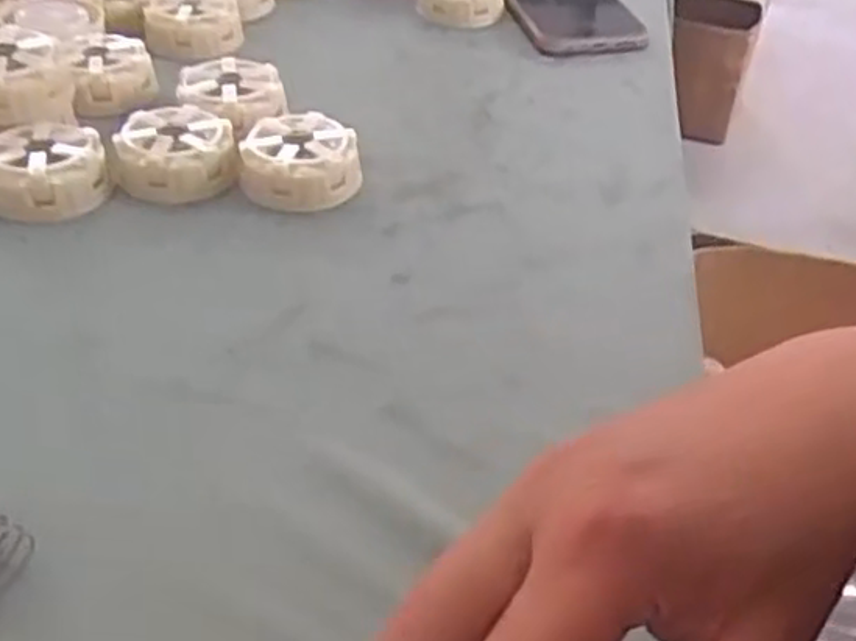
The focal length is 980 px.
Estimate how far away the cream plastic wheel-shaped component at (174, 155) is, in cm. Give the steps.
Edges: (111, 153), (237, 153)
Real size ≈ 6.6 cm
Size in pixels = 237 − 111 = 126 px
Depth = focal length × real size / size in pixels = 980 × 6.6 / 126 = 51.3 cm
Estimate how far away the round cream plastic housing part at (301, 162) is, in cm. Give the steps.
Edges: (238, 162), (361, 162)
Real size ≈ 6.4 cm
Size in pixels = 361 − 238 = 123 px
Depth = focal length × real size / size in pixels = 980 × 6.4 / 123 = 51.0 cm
